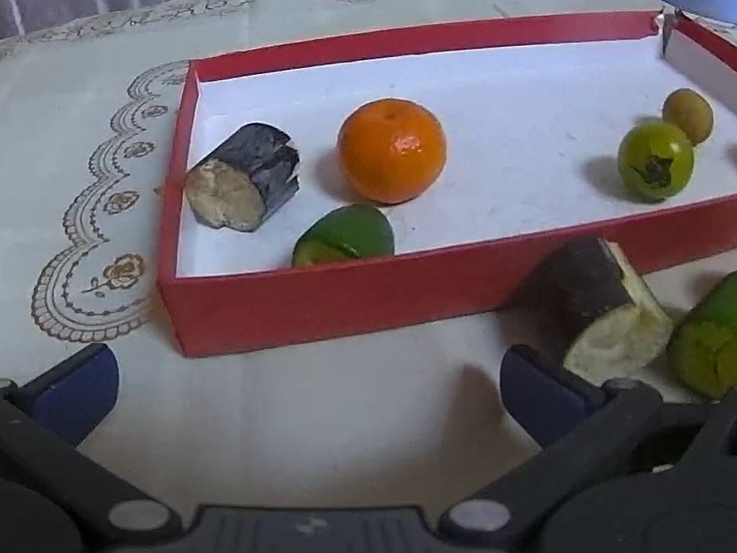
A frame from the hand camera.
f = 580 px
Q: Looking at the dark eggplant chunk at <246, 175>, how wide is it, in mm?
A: approx. 32 mm
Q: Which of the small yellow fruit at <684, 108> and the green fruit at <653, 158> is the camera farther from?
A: the small yellow fruit
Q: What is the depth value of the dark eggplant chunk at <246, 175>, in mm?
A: approx. 209 mm
